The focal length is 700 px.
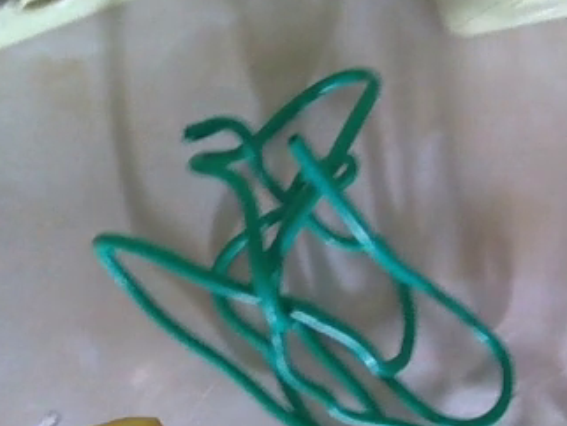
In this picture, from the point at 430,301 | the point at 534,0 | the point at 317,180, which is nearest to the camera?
the point at 534,0

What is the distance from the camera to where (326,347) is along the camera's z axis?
0.509 ft

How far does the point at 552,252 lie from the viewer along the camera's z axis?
0.517 ft

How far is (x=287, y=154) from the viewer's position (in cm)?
15.3

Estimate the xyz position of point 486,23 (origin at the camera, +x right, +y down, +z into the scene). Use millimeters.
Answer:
(42, -39, 137)

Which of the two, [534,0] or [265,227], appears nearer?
[534,0]

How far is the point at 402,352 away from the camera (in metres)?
0.155

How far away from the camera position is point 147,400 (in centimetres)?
15.4

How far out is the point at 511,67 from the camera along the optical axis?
15.5 cm

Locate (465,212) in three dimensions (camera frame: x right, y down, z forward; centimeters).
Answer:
(4.2, 0.0, 15.6)

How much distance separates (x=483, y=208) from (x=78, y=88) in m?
0.092

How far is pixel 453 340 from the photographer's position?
15.7 centimetres

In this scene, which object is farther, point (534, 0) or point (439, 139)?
point (439, 139)

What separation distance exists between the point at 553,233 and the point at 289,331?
0.216 feet

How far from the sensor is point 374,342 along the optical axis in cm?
15.6

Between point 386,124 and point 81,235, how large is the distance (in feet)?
0.227

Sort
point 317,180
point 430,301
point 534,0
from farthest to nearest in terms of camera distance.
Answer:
1. point 430,301
2. point 317,180
3. point 534,0

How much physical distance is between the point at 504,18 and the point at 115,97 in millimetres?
82

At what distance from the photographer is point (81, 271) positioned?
0.497 feet

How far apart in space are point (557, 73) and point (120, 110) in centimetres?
9.9

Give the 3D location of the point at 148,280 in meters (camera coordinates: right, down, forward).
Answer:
(-0.028, 0.014, 0.153)

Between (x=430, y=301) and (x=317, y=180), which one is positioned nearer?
(x=317, y=180)

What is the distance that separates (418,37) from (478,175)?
0.034 metres
